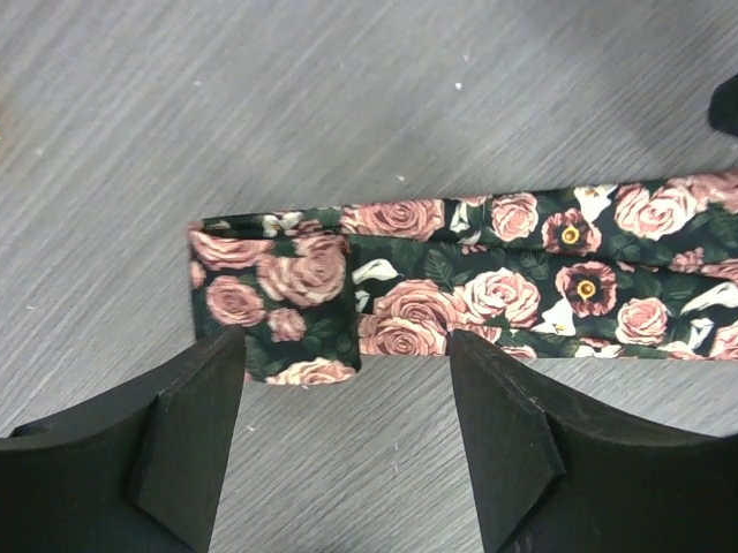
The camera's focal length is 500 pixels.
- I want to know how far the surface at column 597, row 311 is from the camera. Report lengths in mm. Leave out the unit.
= 195
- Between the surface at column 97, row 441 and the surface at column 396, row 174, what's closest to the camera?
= surface at column 97, row 441
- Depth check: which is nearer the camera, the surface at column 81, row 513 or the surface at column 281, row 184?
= surface at column 81, row 513
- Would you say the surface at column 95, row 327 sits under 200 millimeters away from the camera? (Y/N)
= N.
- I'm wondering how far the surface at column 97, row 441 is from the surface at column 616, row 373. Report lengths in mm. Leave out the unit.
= 202
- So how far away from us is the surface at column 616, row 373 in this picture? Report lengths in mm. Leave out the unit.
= 210
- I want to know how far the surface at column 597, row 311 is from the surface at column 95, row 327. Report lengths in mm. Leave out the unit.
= 227
